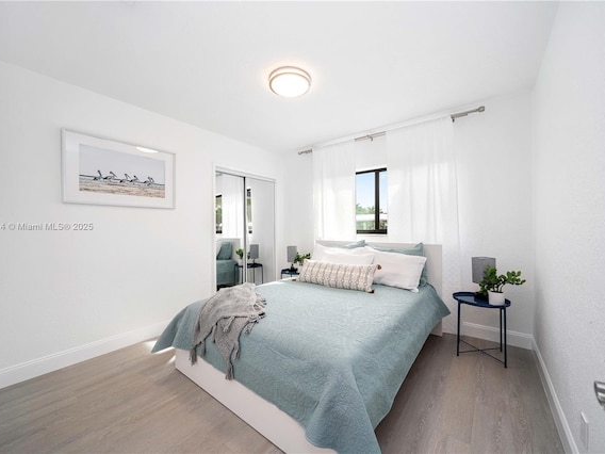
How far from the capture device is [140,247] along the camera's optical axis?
2726 mm

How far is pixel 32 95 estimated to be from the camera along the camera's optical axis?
206cm

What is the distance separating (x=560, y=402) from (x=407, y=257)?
1443 millimetres

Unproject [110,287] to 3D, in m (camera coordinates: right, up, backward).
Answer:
(-1.93, -0.60, -2.49)

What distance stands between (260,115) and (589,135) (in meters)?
2.67

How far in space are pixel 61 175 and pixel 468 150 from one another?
4067 millimetres

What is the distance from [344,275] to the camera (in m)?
2.60

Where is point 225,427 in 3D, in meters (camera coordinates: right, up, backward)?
(-0.47, -1.23, -1.54)

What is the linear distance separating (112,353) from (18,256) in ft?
3.84

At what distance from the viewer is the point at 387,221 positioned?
3.36 m

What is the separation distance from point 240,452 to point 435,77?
121 inches

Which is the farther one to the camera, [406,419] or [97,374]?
[97,374]

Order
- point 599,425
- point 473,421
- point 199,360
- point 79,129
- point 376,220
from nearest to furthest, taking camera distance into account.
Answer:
point 599,425 < point 473,421 < point 199,360 < point 79,129 < point 376,220

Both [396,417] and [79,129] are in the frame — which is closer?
[396,417]

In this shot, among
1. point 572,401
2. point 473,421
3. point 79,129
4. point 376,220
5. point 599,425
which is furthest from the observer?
point 376,220

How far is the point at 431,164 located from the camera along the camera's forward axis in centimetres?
297

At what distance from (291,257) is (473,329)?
2.46 m

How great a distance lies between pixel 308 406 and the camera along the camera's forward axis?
4.13ft

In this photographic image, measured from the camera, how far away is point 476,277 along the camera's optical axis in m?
2.46

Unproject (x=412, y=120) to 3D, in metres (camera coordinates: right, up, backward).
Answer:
(1.33, 1.28, -3.07)

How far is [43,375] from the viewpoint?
80.8 inches

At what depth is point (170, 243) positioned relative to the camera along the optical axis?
9.80 ft
